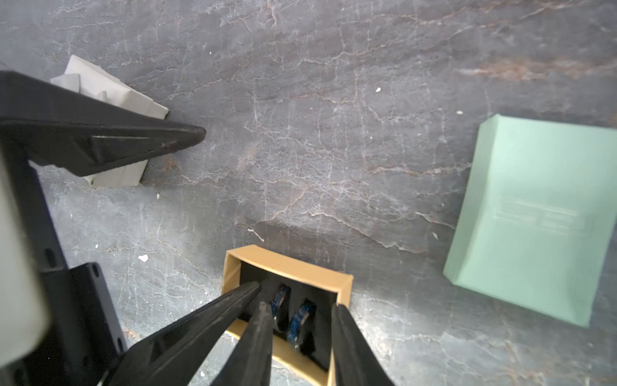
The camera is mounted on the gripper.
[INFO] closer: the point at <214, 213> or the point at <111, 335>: point at <111, 335>
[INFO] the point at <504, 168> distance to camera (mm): 104
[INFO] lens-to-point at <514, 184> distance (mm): 104
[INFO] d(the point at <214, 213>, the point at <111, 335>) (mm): 86
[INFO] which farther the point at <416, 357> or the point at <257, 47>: point at <257, 47>
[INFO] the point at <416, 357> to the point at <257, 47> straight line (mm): 219
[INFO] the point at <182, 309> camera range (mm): 177
